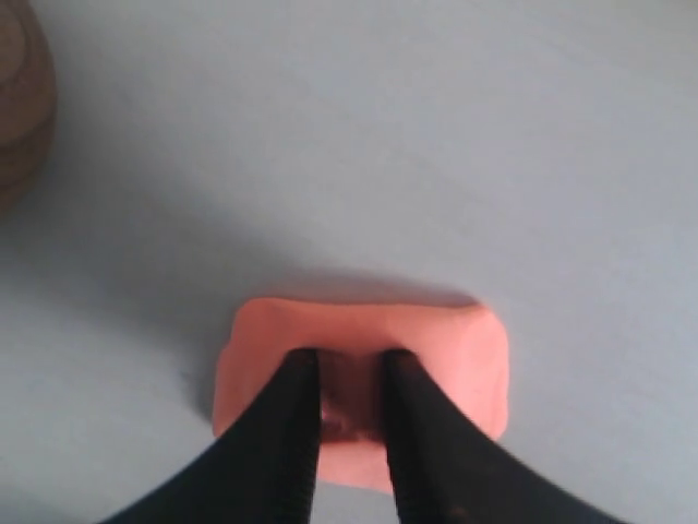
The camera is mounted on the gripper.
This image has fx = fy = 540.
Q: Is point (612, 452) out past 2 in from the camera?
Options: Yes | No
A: Yes
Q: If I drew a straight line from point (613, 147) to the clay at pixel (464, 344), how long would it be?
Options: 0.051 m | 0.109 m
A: 0.051 m
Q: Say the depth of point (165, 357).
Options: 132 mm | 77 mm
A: 132 mm
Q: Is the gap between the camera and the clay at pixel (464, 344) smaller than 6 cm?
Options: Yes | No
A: No
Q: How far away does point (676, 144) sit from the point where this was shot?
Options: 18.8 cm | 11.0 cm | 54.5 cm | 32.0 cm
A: 11.0 cm
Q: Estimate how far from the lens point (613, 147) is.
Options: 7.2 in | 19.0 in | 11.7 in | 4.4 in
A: 4.4 in
